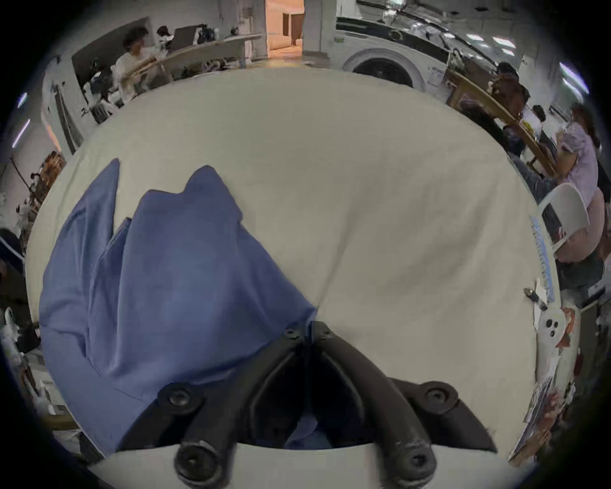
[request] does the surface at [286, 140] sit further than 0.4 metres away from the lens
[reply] No.
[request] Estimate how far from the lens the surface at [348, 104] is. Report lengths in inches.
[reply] Looks like 10.1 inches.
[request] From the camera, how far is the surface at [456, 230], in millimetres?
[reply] It's roughly 150 millimetres from the lens.
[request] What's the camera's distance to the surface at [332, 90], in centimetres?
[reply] It's roughly 29.6 centimetres from the lens.
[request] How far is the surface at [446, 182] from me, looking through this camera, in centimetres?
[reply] About 18.2 centimetres.
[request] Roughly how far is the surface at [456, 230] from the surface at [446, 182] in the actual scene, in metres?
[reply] roughly 0.076 metres
